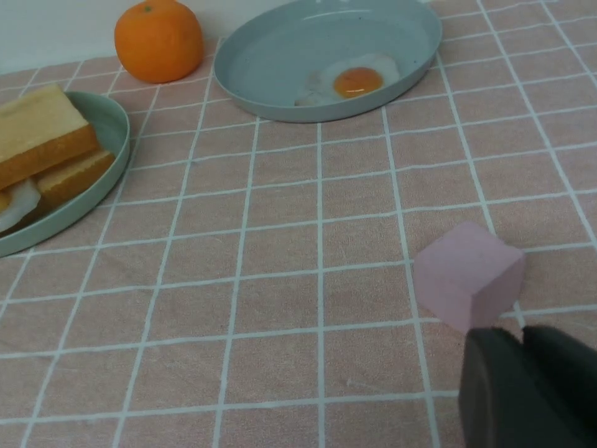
**In three-dimensional space, how far apart are the point at (542, 238) and the point at (83, 20)? Round it.**
~0.47 meters

**What's the camera's distance to the point at (99, 425)? Round it.**
~0.27 meters

**Of the point at (83, 20) and the point at (213, 320), is the latter farther from the camera? Return a boolean.**
false

**Is the point at (489, 164) in front of the point at (542, 238), as seen from the camera? Return a boolean.**
false

**How far is the point at (71, 274) from me, looking through this camera? Round it.**
~0.35 meters

**Give the depth of the point at (544, 205) relative to the camera. Round it.**
~0.32 meters

